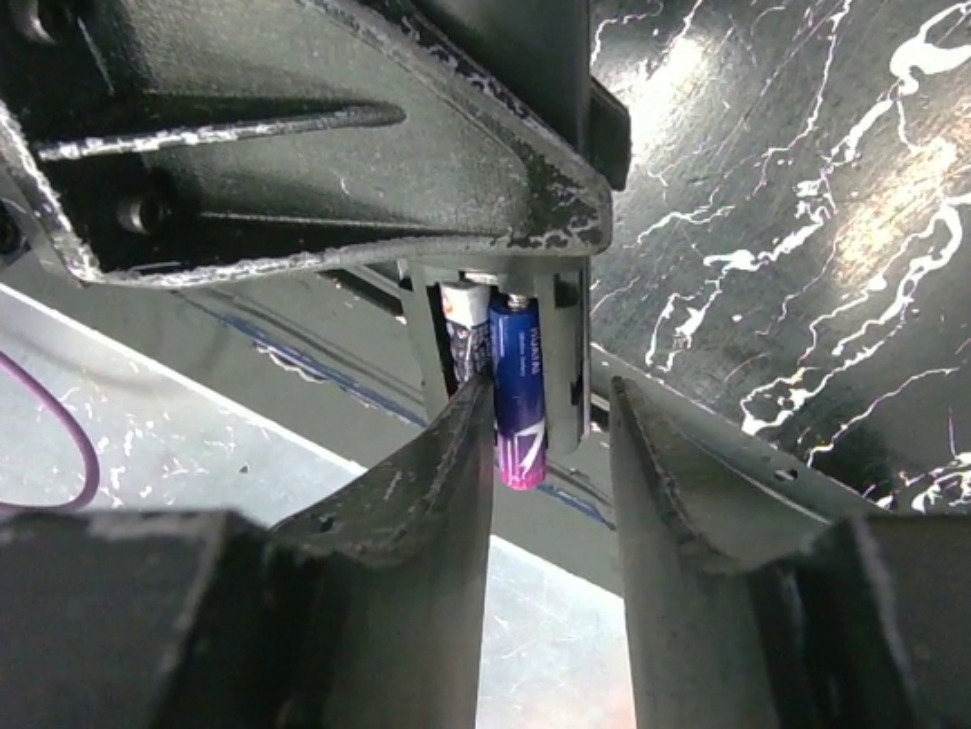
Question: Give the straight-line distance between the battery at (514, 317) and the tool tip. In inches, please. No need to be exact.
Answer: 1

